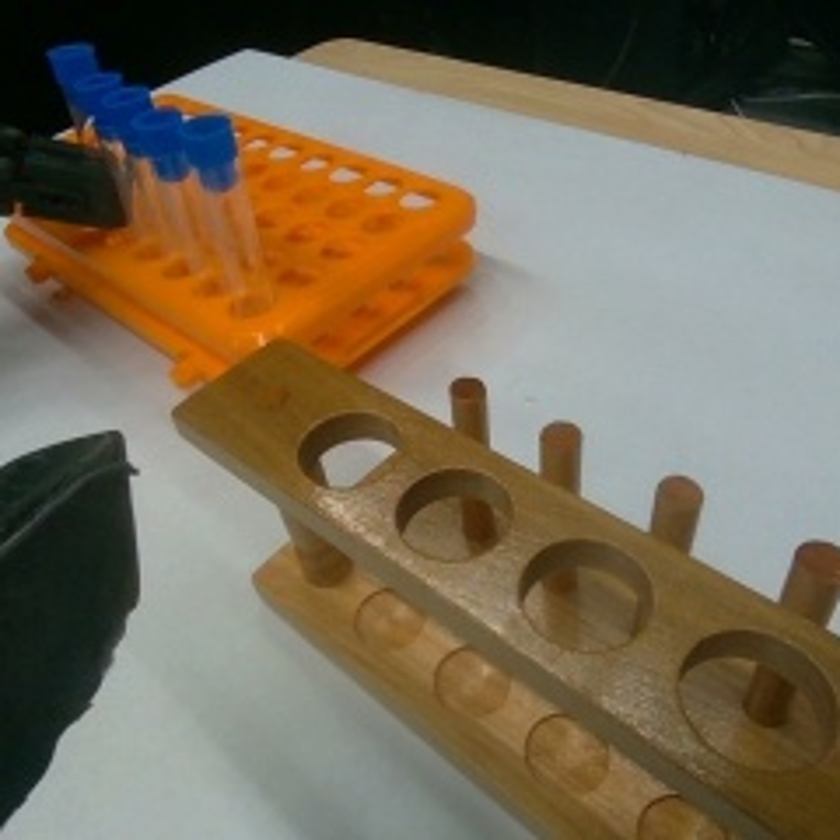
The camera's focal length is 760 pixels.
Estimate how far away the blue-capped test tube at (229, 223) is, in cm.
24.7
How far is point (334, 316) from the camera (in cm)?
28.0
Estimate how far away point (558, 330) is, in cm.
32.0
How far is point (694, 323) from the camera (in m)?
0.312
